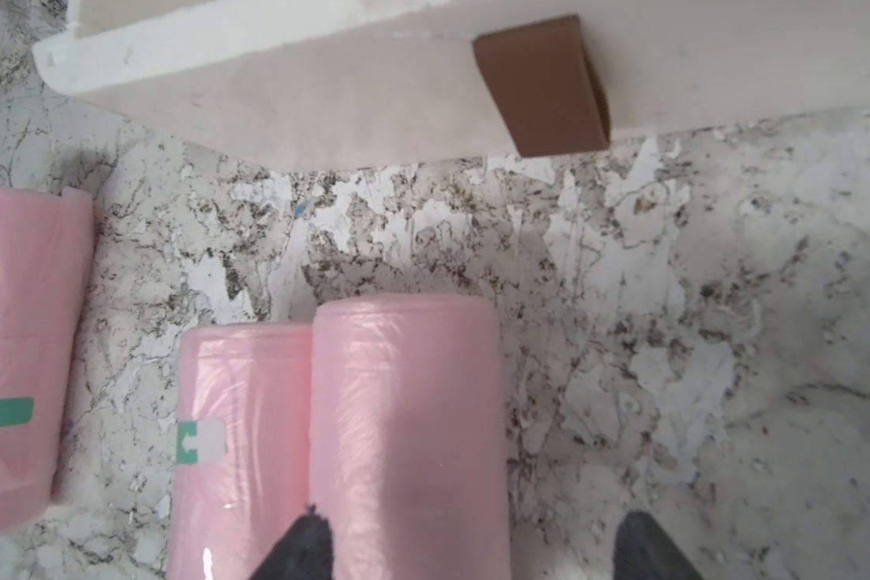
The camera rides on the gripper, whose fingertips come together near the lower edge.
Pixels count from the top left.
L/R of the open drawer at pixel column 271, row 34 w.r.t. gripper: left
the open drawer at pixel column 271, row 34 offset above or below gripper aim (wrist camera): up 77 millimeters
